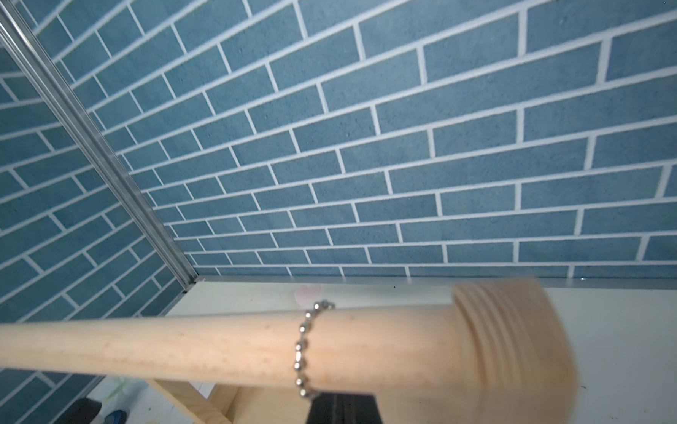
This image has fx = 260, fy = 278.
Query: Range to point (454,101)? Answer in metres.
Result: It's about 0.296 metres away.
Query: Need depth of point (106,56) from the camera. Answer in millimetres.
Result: Around 419 millimetres.
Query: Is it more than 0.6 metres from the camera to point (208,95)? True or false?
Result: False.
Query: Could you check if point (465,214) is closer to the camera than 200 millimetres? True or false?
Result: False.
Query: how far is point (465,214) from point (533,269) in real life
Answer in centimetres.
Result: That's roughly 12.4 centimetres.
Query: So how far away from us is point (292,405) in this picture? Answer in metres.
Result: 0.301 metres from the camera.
